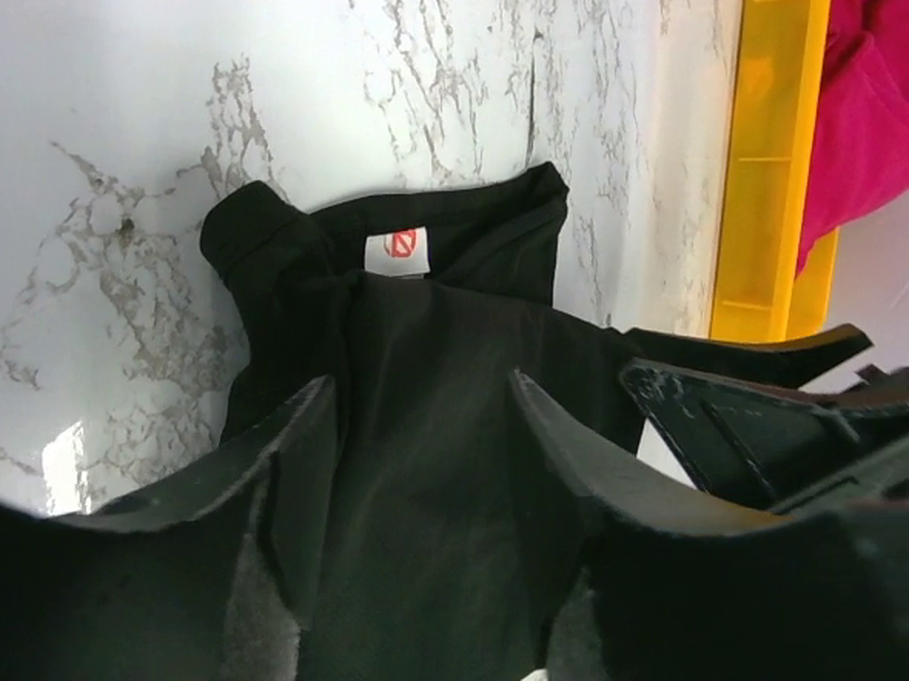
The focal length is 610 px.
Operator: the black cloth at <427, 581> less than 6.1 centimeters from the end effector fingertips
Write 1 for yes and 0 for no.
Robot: 0
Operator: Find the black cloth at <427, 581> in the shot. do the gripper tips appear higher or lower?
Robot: higher
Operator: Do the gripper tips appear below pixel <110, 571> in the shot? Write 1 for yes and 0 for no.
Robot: 0
